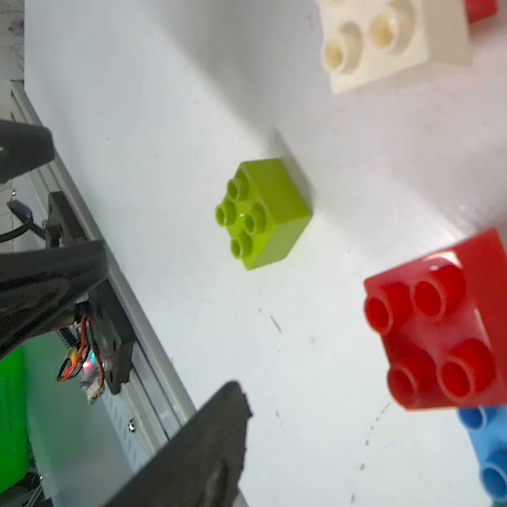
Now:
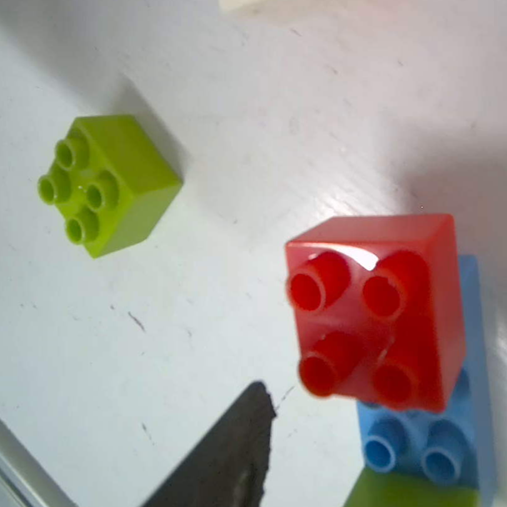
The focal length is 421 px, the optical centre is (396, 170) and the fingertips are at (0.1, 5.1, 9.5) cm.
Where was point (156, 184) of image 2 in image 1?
[293, 216]
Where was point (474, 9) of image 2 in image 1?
out of view
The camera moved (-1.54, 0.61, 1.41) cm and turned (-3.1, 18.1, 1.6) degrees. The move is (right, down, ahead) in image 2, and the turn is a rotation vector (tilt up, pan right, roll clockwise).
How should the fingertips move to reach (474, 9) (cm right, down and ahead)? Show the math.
Same point in image 1: out of view, so can't triangulate
Estimated depth ≈ 10.1 cm
Right of the camera ≈ 1.9 cm
Down from the camera ≈ -3.6 cm
From the fingertips = (right, down, depth) - fingertips = (1.9, -3.6, 10.1) - (0.1, 5.1, 9.5) = (1.8, -8.7, 0.6) cm
Between the fingers? no
